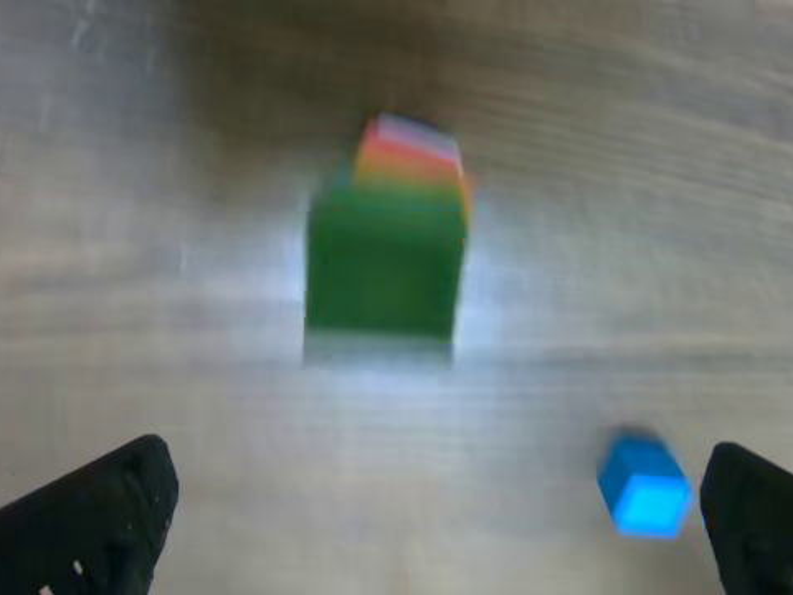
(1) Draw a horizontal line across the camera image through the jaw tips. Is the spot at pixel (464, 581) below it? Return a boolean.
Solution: True.
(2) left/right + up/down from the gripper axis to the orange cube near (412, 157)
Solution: To center the orange cube near (412, 157) on the tool axis, the gripper moves 0.8 cm left and 4.0 cm up.
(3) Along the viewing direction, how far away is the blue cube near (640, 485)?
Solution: It's 21.8 cm away.
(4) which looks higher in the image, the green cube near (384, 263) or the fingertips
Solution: In the image, the green cube near (384, 263) appears higher than the fingertips.
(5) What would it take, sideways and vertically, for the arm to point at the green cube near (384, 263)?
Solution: Move the gripper 1.1 cm left and 2.8 cm up.
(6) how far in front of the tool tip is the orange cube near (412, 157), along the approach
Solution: 7.1 cm ahead.
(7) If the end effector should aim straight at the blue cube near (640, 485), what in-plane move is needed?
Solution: Move 8.1 cm right and 9.4 cm down to align with the blue cube near (640, 485).
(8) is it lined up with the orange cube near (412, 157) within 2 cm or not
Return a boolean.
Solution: false
